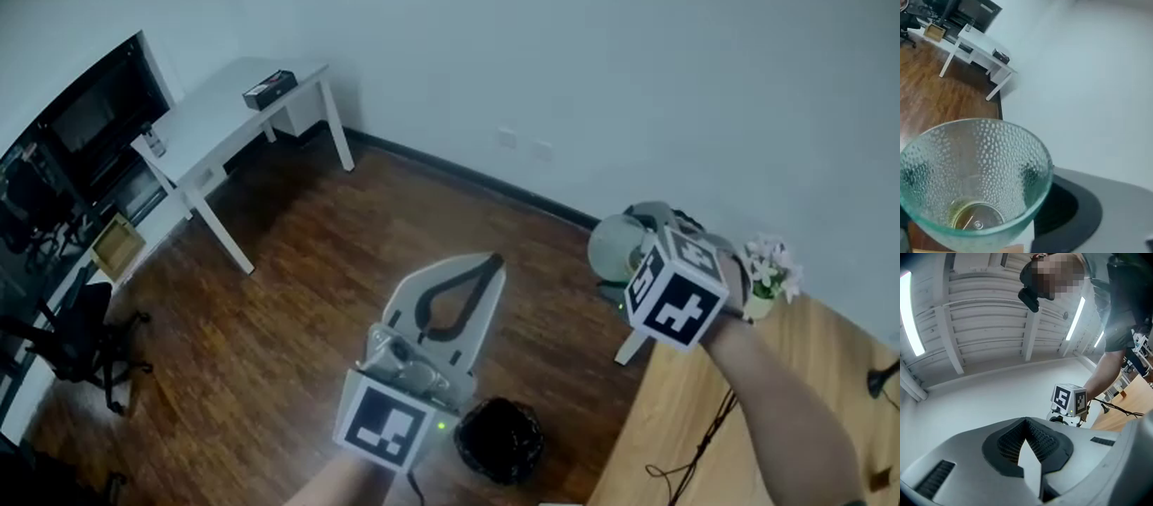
1. What's the range from the camera to the spot at (1073,60) (meters)?
The camera is 1.31 meters from the spot at (1073,60).
2. distance camera the spot at (999,33)
Answer in meters.
Maybe 1.85 meters.
3. Compute the depth of the spot at (1037,16) in camera coordinates. Answer in meters.
1.76 meters from the camera.
